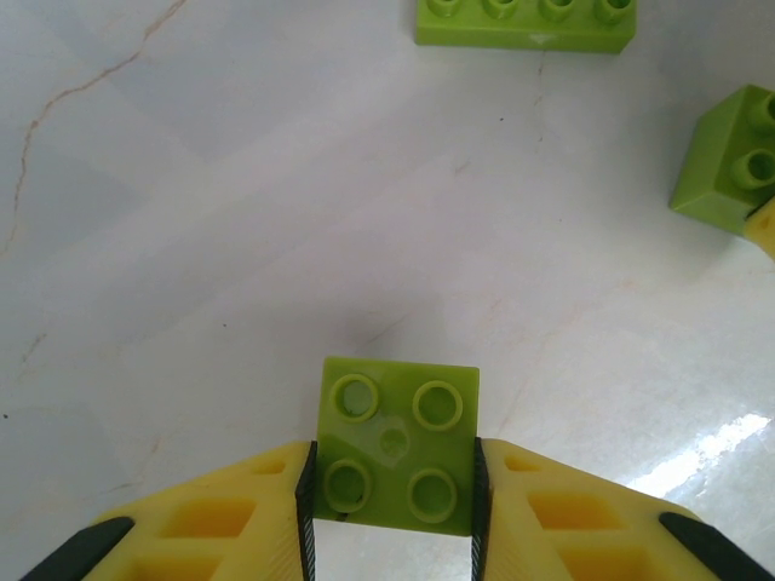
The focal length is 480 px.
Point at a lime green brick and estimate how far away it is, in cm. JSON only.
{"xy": [541, 24], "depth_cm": 13.6}
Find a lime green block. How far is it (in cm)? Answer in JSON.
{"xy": [396, 423], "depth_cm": 9.1}
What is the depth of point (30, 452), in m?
0.137
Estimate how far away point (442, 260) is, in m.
0.140
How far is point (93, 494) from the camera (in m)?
0.136
